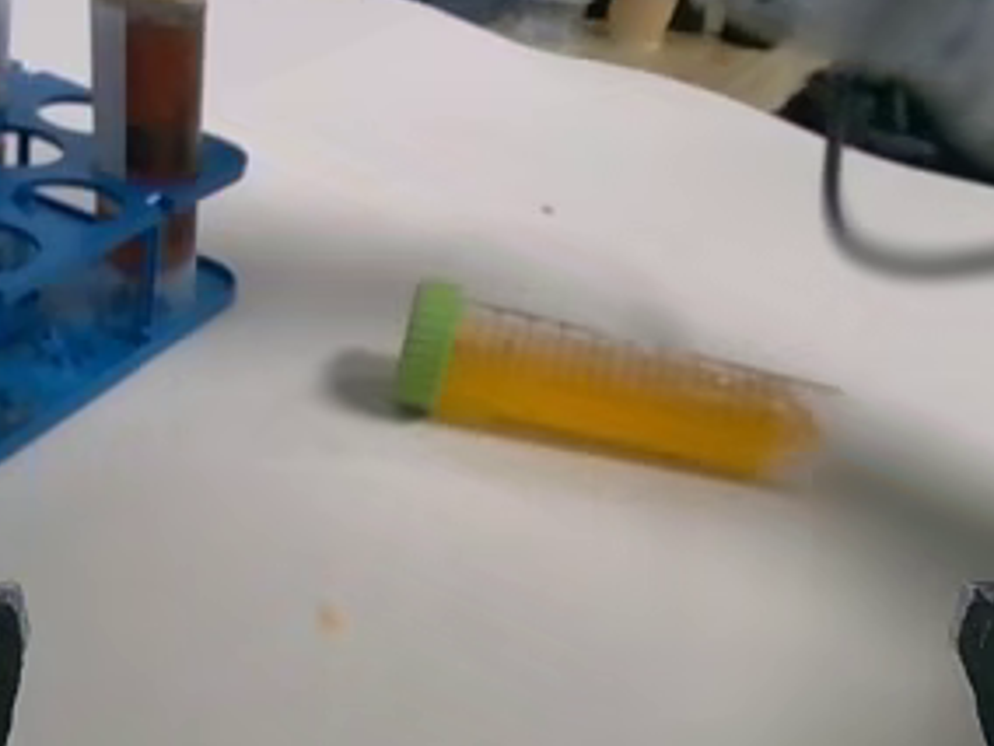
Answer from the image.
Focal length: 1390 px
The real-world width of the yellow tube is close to 1.1 inches.
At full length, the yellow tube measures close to 4.3 inches.
